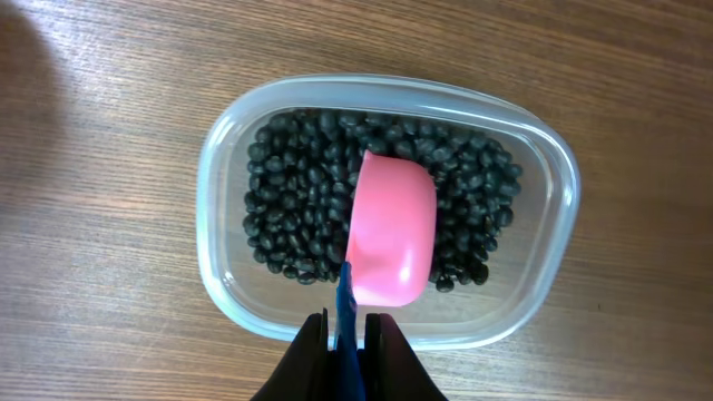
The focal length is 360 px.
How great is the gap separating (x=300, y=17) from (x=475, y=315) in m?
0.226

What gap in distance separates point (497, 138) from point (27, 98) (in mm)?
247

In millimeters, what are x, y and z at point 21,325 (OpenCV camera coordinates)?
(-220, 84, 238)

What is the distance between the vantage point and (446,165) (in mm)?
182

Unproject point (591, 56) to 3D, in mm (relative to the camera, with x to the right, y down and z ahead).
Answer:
(138, -83, 207)

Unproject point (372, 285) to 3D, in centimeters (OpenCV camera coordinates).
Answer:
(0.9, 3.9, 16.6)

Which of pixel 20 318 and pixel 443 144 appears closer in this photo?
pixel 443 144

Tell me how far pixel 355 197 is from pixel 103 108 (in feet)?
0.497

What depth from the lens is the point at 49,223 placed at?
0.216m

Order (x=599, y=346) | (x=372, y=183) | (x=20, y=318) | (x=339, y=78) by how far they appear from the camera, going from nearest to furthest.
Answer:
1. (x=339, y=78)
2. (x=372, y=183)
3. (x=20, y=318)
4. (x=599, y=346)

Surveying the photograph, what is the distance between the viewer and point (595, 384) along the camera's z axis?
0.960 feet

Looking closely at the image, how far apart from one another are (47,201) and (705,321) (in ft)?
1.538

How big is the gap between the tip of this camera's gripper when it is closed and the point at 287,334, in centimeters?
8.3

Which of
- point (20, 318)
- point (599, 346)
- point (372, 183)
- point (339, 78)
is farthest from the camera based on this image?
point (599, 346)

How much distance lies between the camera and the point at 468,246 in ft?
0.651

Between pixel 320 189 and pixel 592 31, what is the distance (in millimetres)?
178

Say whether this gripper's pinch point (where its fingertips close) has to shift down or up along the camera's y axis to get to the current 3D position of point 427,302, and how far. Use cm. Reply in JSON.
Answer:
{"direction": "down", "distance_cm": 3.7}

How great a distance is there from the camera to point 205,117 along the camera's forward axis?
0.666 feet

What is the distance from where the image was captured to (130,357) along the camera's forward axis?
0.252 m

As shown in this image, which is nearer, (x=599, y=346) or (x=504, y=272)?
(x=504, y=272)

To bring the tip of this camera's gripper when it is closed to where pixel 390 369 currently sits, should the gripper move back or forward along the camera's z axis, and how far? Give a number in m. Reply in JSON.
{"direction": "back", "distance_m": 0.030}

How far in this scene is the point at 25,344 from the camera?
0.797 feet

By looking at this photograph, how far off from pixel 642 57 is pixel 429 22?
5.09 inches

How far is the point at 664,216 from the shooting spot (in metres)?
0.245

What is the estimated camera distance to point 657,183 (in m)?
0.237

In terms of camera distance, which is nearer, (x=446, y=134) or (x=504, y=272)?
(x=446, y=134)

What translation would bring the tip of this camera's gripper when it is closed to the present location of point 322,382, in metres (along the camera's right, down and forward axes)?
(-0.006, 0.003, -0.020)
